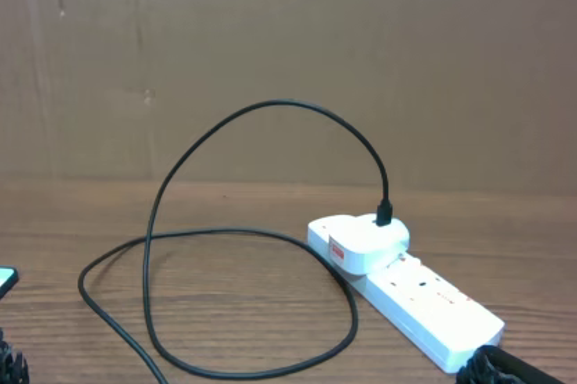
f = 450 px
### How far should the hand move laterally to line up with the white adapter @ (x=358, y=243), in centimetres?
Right by 9.1 centimeters

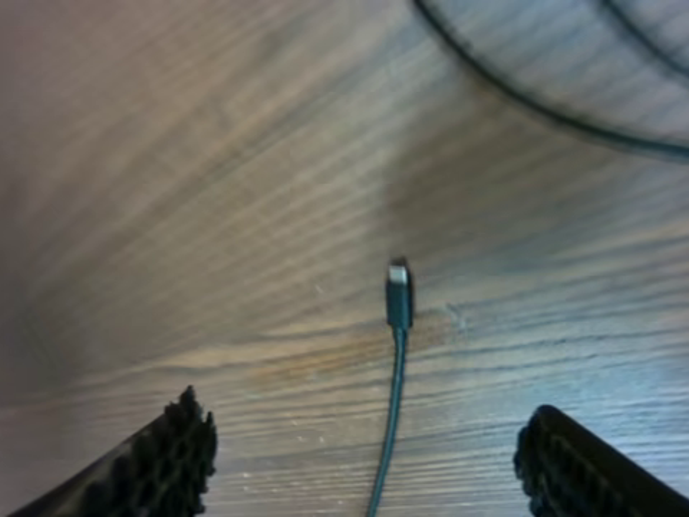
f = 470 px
### How far should the hand move laterally to line up with the charger @ (x=399, y=296), in centimetres?
Right by 0.9 centimeters

